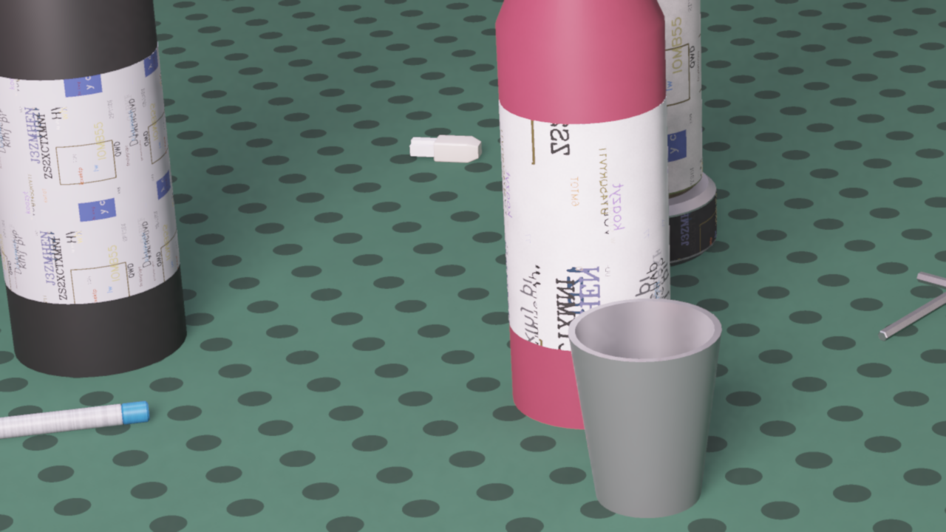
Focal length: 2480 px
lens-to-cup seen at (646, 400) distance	103.9 centimetres.
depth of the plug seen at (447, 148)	148.1 centimetres.
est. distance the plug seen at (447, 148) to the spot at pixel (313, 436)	36.2 centimetres.
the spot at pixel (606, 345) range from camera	108.7 centimetres.
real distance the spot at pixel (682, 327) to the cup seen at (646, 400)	5.7 centimetres.
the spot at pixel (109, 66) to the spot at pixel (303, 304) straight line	18.9 centimetres.
